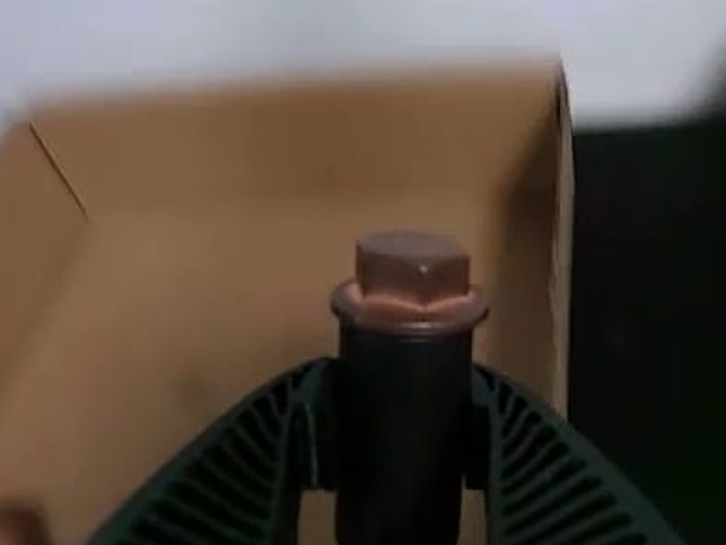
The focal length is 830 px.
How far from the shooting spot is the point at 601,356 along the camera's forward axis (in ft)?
0.634

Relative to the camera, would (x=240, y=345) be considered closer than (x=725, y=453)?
No

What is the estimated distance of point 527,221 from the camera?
0.220 m

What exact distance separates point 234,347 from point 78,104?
0.081 meters

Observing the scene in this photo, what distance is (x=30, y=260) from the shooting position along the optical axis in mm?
236

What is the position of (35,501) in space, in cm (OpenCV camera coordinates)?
(-7.4, 5.2, 20.1)

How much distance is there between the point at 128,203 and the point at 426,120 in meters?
0.099

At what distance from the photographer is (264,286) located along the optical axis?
0.231 meters

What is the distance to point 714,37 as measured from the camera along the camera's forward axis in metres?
0.224

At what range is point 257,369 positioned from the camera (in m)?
0.211

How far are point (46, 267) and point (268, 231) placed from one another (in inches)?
2.39

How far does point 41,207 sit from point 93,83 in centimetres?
5.3

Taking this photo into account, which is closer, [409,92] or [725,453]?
[725,453]

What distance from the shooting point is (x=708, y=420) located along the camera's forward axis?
0.176 meters

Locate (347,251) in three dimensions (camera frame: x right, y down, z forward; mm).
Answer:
(-4, -6, 231)

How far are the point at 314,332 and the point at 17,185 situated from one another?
90 millimetres

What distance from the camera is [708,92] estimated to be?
0.775ft

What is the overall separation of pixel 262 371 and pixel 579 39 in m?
0.127

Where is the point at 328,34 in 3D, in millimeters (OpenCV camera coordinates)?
(-10, -70, 245)

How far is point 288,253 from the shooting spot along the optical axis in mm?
236
